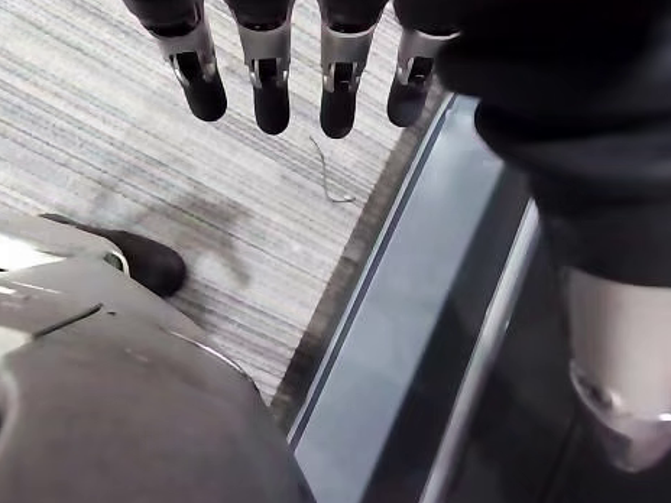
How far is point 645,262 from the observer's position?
73 millimetres

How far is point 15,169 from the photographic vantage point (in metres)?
0.50

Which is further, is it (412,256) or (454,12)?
(412,256)

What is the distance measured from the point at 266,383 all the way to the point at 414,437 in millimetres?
191

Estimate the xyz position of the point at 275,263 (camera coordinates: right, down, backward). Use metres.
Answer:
(-0.078, 0.016, -0.576)

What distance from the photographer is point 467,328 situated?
51.5cm

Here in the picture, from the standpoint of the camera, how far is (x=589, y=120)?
0.06m

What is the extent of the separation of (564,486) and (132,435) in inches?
23.32

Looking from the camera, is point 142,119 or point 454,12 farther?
point 142,119

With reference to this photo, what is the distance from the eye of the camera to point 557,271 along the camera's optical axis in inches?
3.55

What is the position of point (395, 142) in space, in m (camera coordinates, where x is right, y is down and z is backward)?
(0.086, -0.157, -0.626)

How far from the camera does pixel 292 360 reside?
0.58 metres

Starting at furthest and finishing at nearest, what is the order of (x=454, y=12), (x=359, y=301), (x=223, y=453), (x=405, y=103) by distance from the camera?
(x=359, y=301) > (x=405, y=103) > (x=223, y=453) > (x=454, y=12)

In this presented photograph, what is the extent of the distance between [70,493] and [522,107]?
9.8 centimetres

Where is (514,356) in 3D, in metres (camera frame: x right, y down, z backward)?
(0.209, 0.122, -0.529)

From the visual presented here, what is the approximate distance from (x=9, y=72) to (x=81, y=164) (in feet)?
0.42

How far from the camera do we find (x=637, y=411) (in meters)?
0.10

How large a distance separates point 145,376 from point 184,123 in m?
0.48

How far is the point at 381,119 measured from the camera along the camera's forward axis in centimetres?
62.1

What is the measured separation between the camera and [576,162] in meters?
0.07

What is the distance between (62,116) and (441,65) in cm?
56.5

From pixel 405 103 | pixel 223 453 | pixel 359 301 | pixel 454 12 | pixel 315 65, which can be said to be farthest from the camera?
pixel 315 65
